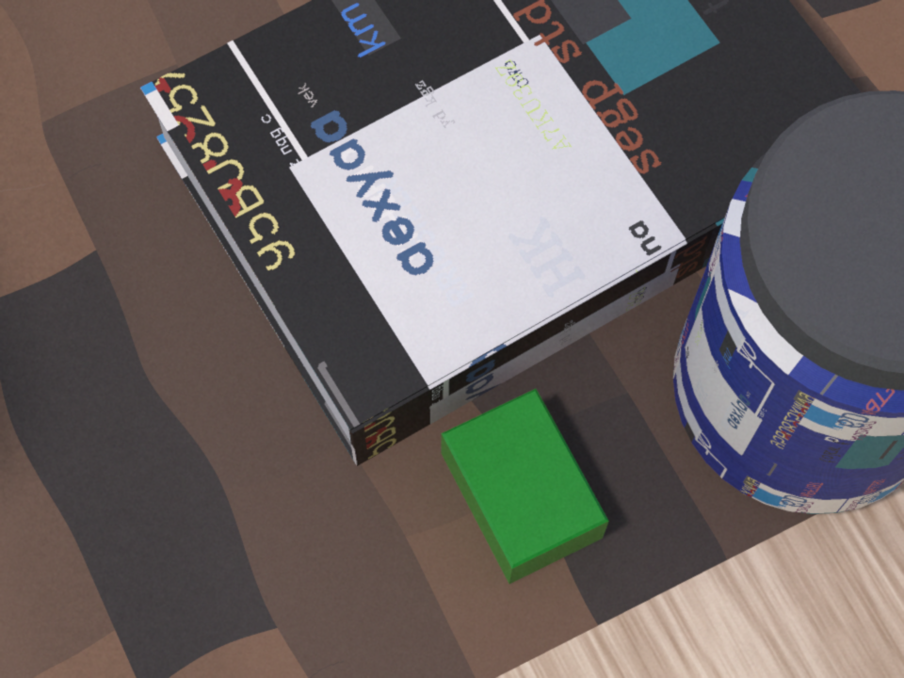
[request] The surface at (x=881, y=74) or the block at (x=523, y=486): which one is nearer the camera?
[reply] The block at (x=523, y=486) is closer to the camera.
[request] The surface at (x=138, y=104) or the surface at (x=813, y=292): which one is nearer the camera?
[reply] The surface at (x=813, y=292) is closer to the camera.
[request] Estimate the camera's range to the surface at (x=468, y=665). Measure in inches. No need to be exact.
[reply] Roughly 19 inches from the viewpoint.
